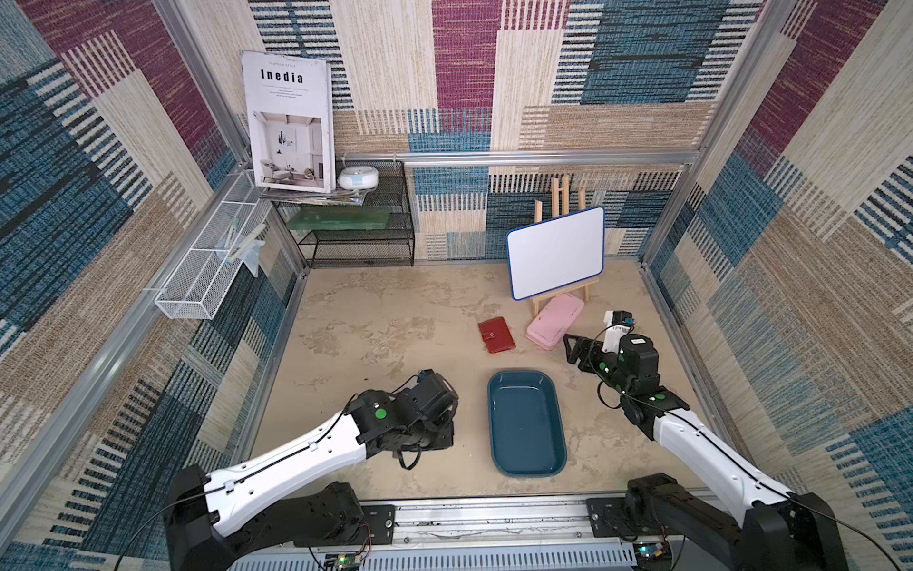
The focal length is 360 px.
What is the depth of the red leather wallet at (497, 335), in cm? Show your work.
Actual size ≈ 10.5 cm
Opposite edges: (490, 319), (504, 351)
Size in pixels = √((504 - 490)² + (351 - 319)²) = 35 px
Depth = focal length × actual size / size in pixels = 360 × 10.5 / 35 = 108.0 cm
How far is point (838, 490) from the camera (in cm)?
64.8
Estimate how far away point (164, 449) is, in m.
0.691
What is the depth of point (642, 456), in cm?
84.0
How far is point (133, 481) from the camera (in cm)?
62.5
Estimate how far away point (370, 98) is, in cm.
84.7
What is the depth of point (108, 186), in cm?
58.6
